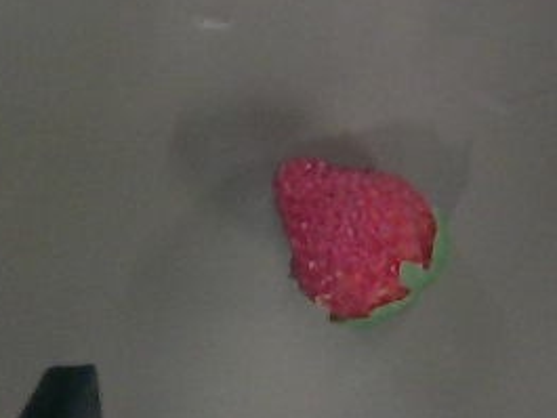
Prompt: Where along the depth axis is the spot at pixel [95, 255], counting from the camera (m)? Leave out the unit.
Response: 0.210

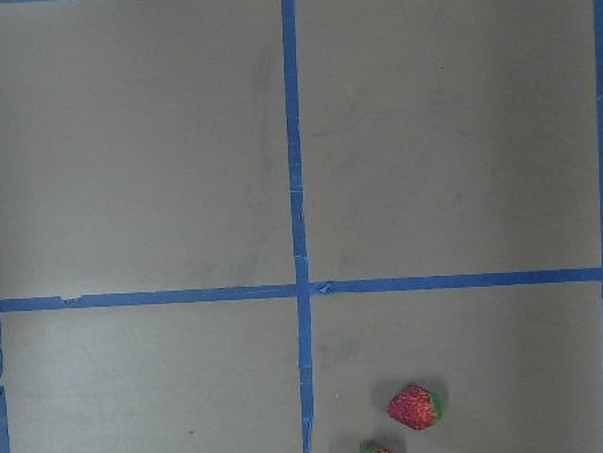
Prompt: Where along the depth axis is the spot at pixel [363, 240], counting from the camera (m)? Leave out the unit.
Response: 0.489

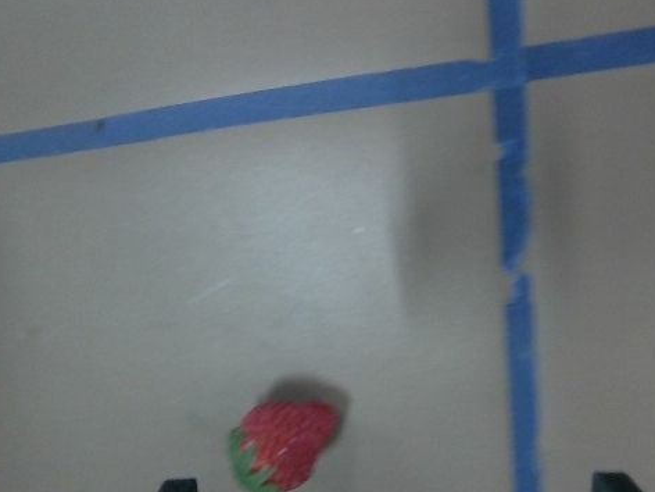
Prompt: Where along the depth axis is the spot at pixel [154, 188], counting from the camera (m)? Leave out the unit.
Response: 0.227

